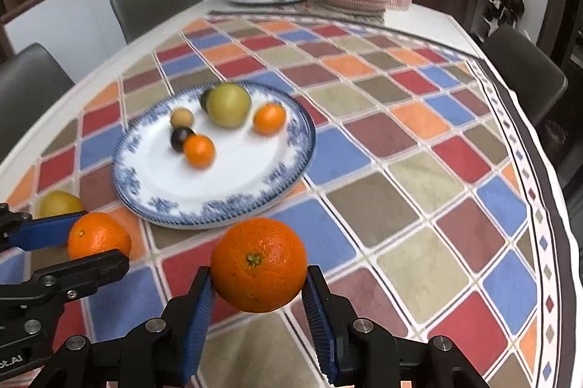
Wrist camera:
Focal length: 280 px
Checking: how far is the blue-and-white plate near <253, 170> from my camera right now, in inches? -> Approx. 10.2 inches.
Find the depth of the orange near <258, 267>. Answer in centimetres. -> Approx. 10.1 centimetres.
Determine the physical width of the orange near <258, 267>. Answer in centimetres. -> Approx. 3.9 centimetres.
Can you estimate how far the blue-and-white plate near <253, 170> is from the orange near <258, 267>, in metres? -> Approx. 0.166 metres.
